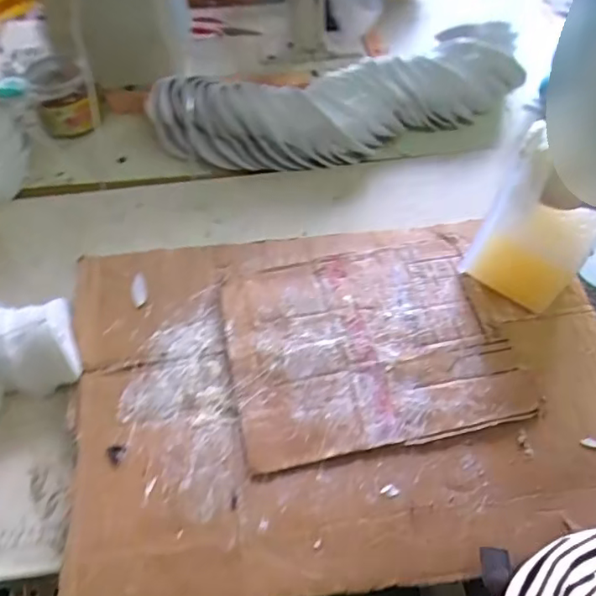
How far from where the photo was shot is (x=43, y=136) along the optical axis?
965 millimetres

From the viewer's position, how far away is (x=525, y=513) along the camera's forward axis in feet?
1.863

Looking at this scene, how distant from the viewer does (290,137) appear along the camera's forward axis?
841 millimetres

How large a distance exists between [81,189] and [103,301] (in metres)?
0.283

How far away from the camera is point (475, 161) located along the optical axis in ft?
2.845

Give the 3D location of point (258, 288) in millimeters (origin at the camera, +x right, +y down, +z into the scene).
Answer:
(-50, -12, 702)

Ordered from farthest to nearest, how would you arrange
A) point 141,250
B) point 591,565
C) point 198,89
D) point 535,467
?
1. point 198,89
2. point 141,250
3. point 535,467
4. point 591,565

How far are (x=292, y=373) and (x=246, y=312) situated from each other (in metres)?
0.100

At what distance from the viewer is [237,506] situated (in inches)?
22.45

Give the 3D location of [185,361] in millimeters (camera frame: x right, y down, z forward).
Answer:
(-134, 76, 661)

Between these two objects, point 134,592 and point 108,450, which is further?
point 108,450

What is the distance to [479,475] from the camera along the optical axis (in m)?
0.586

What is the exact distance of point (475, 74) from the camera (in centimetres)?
96.0

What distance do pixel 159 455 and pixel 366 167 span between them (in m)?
0.529

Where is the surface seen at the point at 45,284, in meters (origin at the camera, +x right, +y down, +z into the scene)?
(-0.351, -0.018, 0.767)

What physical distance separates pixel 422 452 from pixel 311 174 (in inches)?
17.86

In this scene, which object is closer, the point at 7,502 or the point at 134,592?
the point at 134,592

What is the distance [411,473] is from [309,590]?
0.509 ft

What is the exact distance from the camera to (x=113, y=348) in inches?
26.48

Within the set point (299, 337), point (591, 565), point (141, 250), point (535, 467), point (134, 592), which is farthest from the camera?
point (141, 250)

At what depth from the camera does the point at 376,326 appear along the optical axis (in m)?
0.673

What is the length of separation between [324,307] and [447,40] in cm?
49.8

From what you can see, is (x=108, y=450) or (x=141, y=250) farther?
(x=141, y=250)
